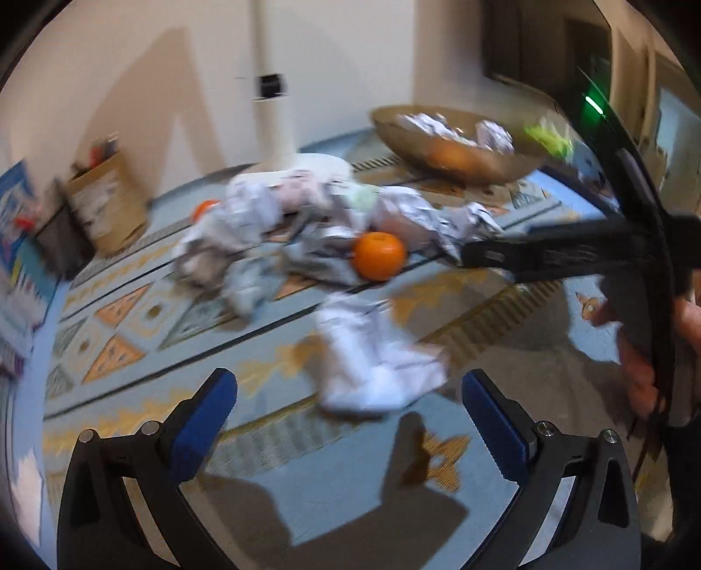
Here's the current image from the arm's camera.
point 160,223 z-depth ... 29 cm
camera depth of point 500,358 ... 15 cm
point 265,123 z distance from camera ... 27 cm
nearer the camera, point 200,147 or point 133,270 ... point 133,270
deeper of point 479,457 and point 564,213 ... point 564,213
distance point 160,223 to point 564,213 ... 56 cm
